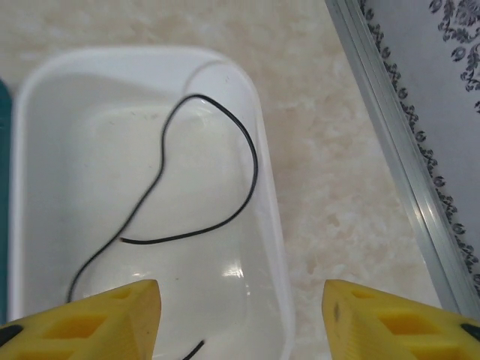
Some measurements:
Q: As a diptych made by cutting this image in two, which panel omits the part of the white tray located at column 92, row 109, right or left?
A: Right
Q: Measuring sideways from the white tray located at column 92, row 109, which edge of the frame, right or left, could a ruler reach in the shortest distance?
A: Left
